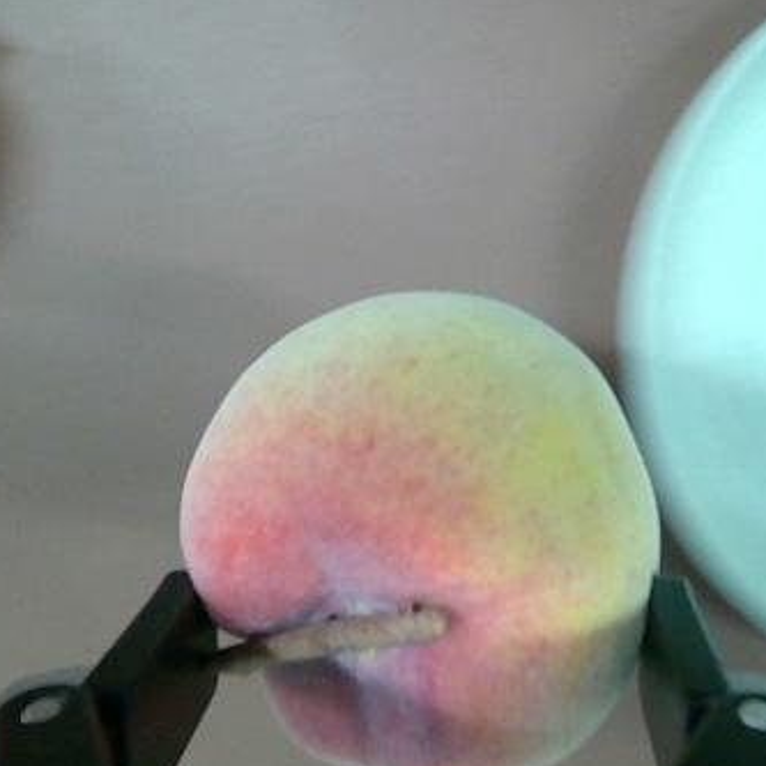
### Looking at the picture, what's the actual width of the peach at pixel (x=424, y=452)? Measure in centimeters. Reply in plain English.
In reality, the peach at pixel (x=424, y=452) is 6.2 centimeters wide.

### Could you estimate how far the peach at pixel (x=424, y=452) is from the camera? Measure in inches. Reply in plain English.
The peach at pixel (x=424, y=452) lies at roughly 5.1 inches from the camera.

